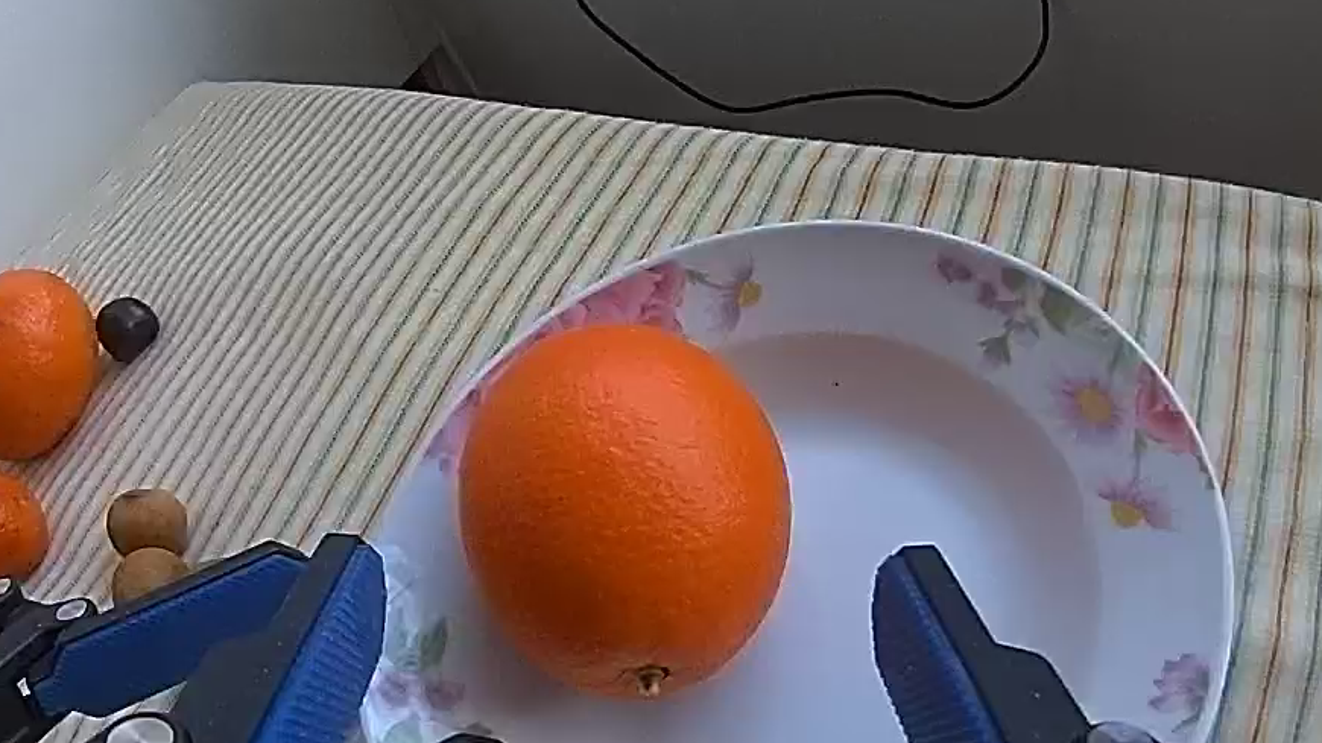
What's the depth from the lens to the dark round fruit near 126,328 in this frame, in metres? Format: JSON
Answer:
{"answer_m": 0.32}
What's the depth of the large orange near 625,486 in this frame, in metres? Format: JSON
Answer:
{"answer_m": 0.16}
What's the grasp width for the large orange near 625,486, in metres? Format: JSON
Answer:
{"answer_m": 0.06}
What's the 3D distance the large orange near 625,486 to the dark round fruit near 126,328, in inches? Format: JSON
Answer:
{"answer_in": 10}
